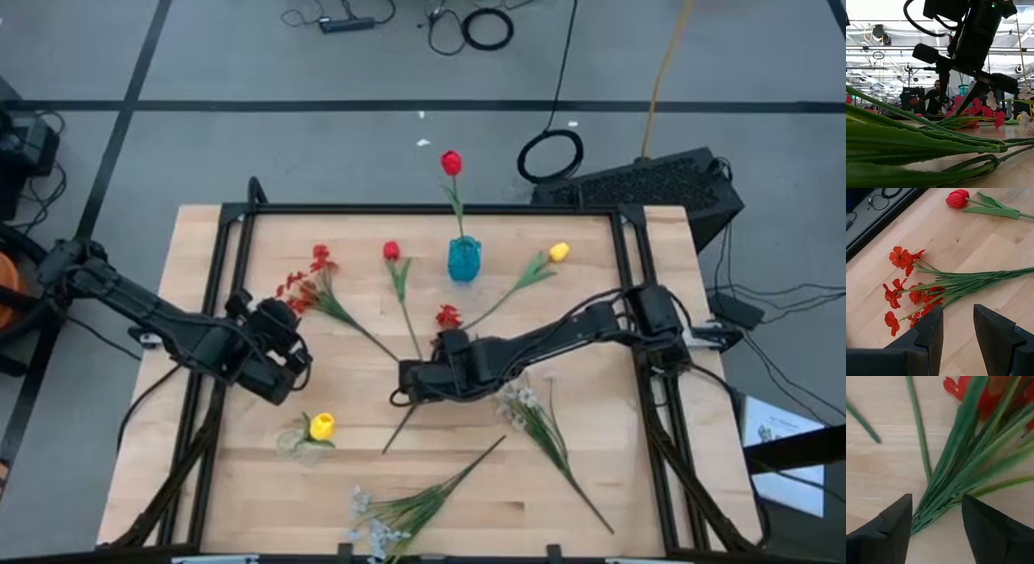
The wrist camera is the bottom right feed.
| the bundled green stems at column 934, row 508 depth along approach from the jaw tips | 0.016 m. |
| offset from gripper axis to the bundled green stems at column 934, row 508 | Left 0.001 m / down 0.018 m. |
